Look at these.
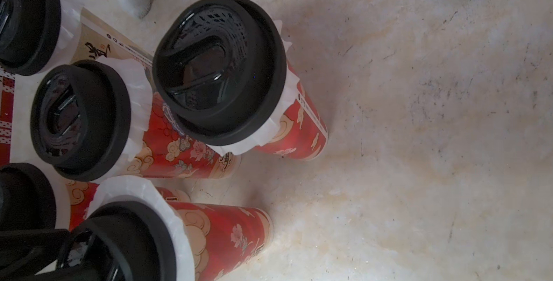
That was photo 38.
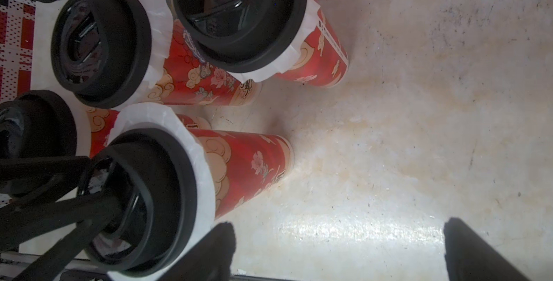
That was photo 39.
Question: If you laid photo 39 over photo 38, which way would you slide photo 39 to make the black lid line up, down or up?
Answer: Down

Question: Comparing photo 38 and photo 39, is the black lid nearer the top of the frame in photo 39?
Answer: Yes

